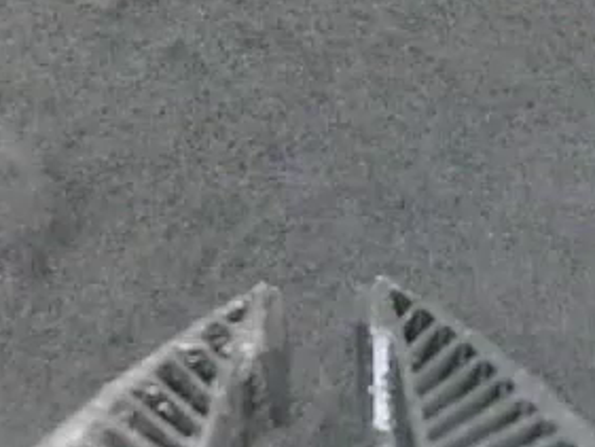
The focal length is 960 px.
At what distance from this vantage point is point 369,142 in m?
0.190

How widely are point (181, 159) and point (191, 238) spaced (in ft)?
0.050

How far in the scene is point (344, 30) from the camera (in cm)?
19.6

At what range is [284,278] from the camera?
0.177 meters

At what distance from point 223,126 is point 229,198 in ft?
0.047

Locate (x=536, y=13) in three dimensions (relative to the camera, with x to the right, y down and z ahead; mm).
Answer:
(54, -47, 211)

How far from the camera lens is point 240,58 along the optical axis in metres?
0.188

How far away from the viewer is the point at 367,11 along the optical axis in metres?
0.200

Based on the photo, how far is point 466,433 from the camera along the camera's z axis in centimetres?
10.6

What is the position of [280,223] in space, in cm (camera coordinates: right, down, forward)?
(-0.3, 0.0, 18.0)

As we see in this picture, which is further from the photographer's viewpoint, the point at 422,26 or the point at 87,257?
the point at 422,26

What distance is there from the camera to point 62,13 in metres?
0.182

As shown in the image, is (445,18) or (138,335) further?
(445,18)

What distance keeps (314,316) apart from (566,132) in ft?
0.233

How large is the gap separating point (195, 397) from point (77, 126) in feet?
0.269

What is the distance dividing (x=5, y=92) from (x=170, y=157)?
0.031 m

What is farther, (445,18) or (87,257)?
(445,18)

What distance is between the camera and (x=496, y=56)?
205 millimetres

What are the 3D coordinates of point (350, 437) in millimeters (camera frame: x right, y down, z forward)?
(9, 38, 171)

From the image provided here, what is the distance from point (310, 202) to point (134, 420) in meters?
0.085

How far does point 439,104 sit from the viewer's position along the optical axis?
0.646 ft
